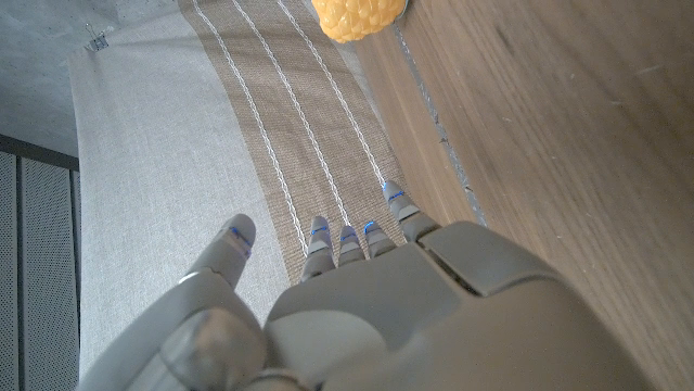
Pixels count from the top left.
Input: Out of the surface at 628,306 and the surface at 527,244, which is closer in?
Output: The surface at 628,306
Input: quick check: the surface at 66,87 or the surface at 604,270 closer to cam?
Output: The surface at 604,270
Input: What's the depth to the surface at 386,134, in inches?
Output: 22.1 inches
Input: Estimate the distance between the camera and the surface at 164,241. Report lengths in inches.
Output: 22.4 inches
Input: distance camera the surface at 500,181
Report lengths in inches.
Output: 8.0 inches
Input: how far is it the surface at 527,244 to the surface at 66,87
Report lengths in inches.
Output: 59.6 inches
